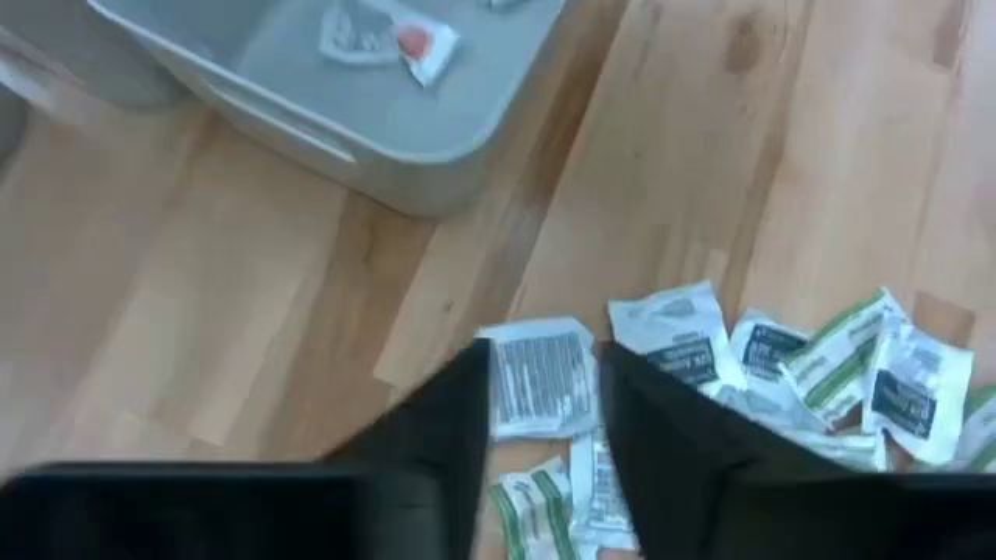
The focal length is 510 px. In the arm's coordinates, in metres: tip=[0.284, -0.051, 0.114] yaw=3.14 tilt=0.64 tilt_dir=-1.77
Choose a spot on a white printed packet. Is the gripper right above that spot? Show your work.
White printed packet: at (536, 378)
Spot straight below the gripper: (490, 400)
Gap right in the image ≈ 0.019 m
Gap up in the image ≈ 0.009 m
Image right, in the arm's axes = (cos(yaw), sin(yaw)) = (cos(3.14), sin(3.14)) = (-1.000, 0.002)
Image up, in the arm's axes = (-sin(yaw), cos(yaw)) = (-0.002, -1.000)
Move = gap right × image right + gap up × image up = 0.019 × (-1.000, 0.002) + 0.009 × (-0.002, -1.000) = (-0.019, -0.009) m
Goal = tip + move = (0.284, -0.051) + (-0.019, -0.009) = (0.265, -0.060) m
Distance to move = √((-0.019)² + (-0.009)²) = 0.021 m
Lined up (within 0.02 m)? 0.021 ≥ 0.02, so no
